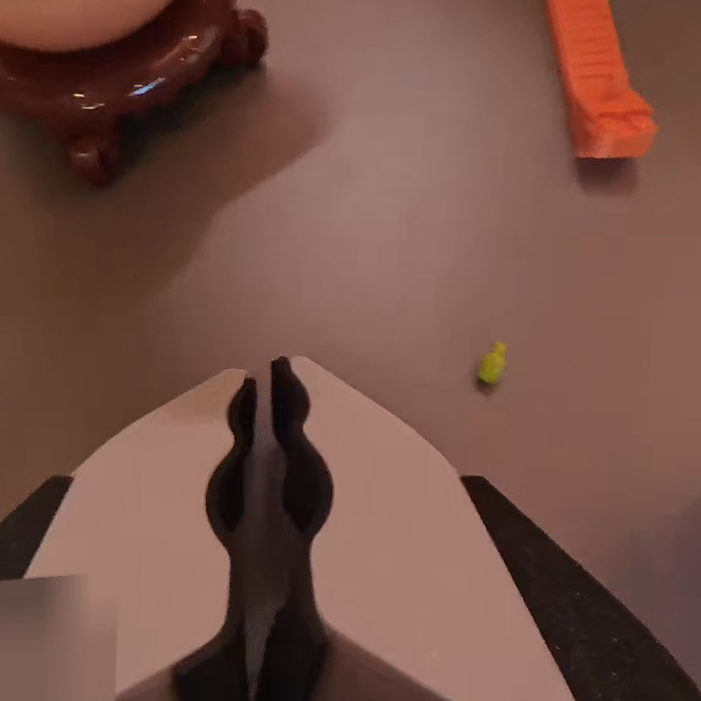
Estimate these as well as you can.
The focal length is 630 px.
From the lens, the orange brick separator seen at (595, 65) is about 0.20 m away.
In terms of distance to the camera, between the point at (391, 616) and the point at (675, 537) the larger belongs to the point at (675, 537).
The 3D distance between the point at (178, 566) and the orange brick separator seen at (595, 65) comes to 0.18 m.
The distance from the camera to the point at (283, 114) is 0.20 m.
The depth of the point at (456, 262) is 0.18 m.
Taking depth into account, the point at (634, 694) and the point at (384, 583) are 0.03 m apart.
